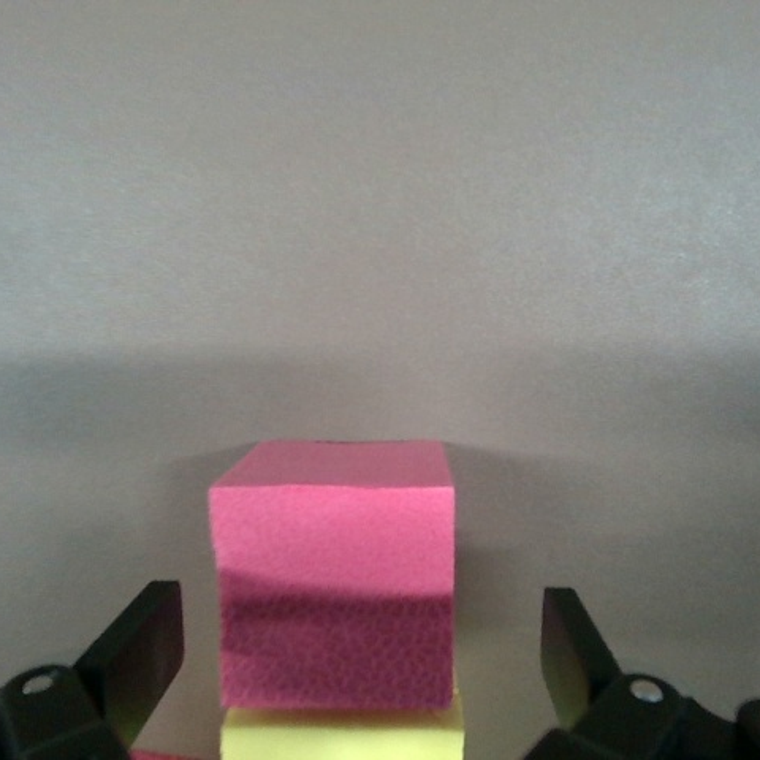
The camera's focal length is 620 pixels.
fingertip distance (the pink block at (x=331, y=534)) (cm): 3.3
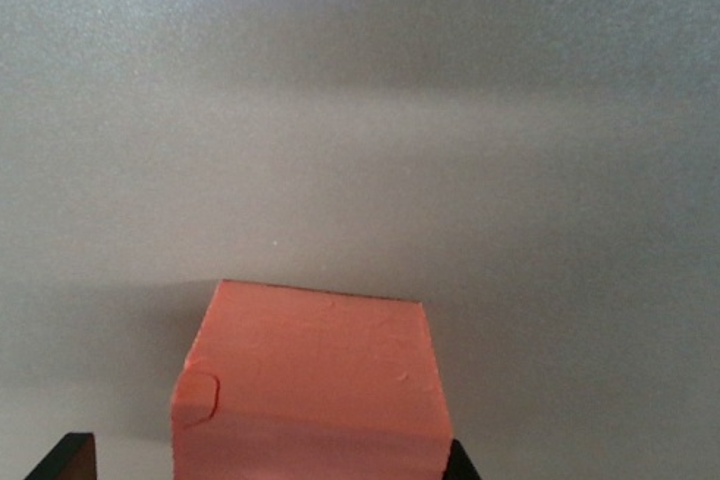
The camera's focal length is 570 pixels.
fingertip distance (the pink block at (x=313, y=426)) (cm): 5.0
